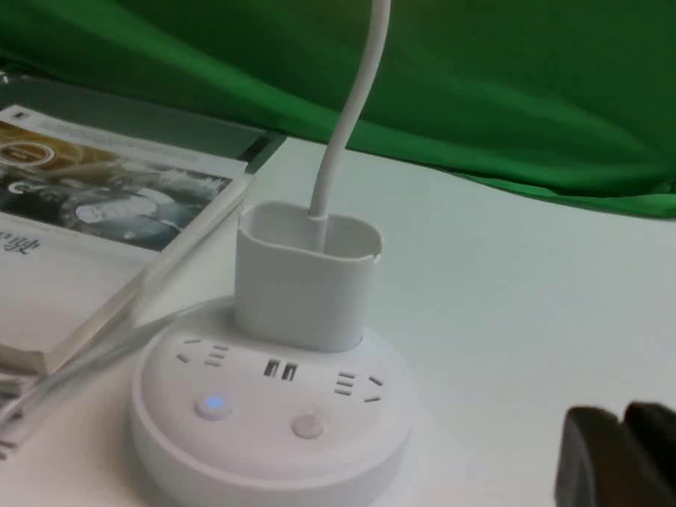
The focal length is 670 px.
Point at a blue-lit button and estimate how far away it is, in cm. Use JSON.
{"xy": [212, 406], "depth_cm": 28.5}
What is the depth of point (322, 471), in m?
0.27
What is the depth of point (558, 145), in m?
0.64
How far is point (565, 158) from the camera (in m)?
0.64
